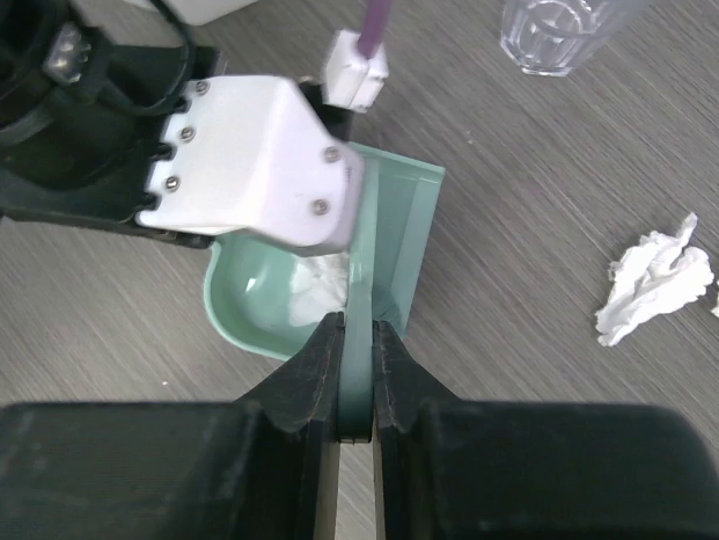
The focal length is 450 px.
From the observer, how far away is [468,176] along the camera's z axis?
29.6 cm

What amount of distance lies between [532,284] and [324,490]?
0.801ft

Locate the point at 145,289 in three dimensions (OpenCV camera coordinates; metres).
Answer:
(-0.143, 0.013, 0.303)

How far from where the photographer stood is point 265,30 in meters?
0.314

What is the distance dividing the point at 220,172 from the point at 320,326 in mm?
64

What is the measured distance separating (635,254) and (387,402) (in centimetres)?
24.8

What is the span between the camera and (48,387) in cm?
30.0

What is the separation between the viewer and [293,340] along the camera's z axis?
11.29 inches

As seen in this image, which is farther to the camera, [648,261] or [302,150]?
[648,261]

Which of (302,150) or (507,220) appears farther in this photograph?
(507,220)

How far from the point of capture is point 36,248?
310mm

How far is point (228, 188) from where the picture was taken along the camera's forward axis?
0.484 ft

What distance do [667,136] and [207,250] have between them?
31.1 centimetres

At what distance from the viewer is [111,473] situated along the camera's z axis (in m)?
0.031

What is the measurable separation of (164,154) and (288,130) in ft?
0.167

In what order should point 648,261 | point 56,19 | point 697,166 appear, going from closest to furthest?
point 56,19
point 648,261
point 697,166

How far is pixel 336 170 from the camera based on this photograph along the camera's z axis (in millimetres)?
157

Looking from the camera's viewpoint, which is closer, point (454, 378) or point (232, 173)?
point (232, 173)

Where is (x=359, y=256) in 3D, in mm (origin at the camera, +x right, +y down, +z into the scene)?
(0, -4, 131)

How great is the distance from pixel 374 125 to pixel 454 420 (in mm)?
290

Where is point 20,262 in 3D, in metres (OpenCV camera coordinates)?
(-0.232, -0.005, 0.309)

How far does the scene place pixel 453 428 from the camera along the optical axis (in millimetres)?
34

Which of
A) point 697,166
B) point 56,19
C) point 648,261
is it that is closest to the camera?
point 56,19
